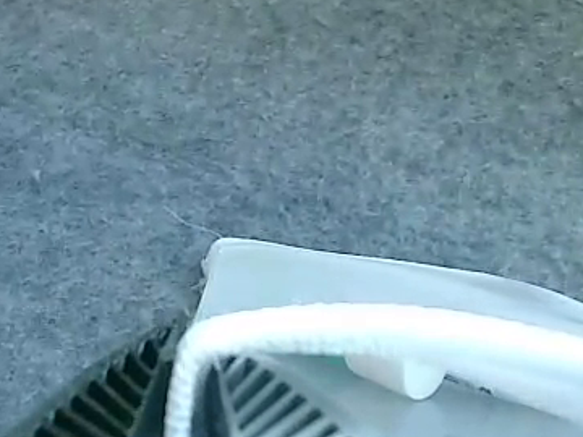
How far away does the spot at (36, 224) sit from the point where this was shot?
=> Approx. 0.308 m.
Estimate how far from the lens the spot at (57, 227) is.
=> Approx. 0.308 m.
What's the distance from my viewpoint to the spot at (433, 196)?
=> Approx. 0.322 m.
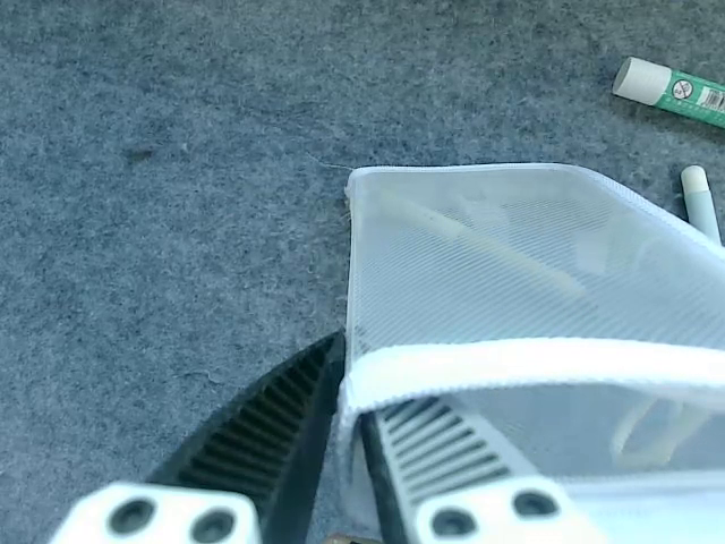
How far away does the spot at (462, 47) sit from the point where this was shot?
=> Approx. 0.297 m.
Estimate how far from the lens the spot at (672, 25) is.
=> Approx. 0.291 m.
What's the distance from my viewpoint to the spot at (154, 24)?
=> Approx. 0.309 m.
